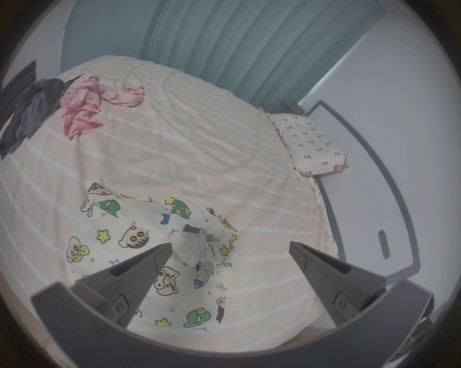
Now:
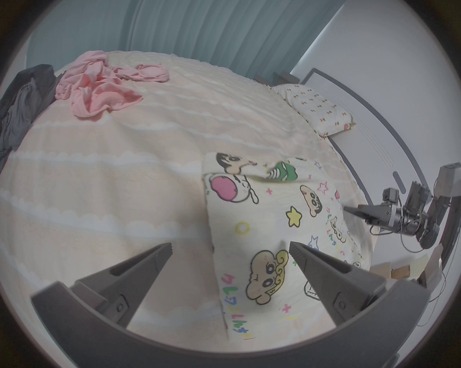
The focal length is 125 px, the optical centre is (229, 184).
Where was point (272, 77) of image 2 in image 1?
[280, 105]
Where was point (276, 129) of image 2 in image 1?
[211, 162]
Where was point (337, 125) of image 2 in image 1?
[324, 165]
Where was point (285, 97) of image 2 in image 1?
[278, 127]
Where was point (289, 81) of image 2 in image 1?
[293, 111]
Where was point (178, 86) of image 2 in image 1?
[139, 113]
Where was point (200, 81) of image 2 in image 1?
[168, 106]
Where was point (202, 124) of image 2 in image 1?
[123, 155]
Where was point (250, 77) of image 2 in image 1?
[256, 102]
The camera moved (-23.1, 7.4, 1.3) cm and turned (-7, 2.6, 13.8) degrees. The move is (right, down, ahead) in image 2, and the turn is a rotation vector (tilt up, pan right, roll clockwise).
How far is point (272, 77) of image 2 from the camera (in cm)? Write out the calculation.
Match in image 1: (280, 105)
Lens distortion: too large to triangulate
Estimated depth: about 118.9 cm
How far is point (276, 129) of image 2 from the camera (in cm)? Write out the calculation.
Match in image 1: (211, 162)
Lens distortion: too large to triangulate
Estimated depth: about 34.3 cm
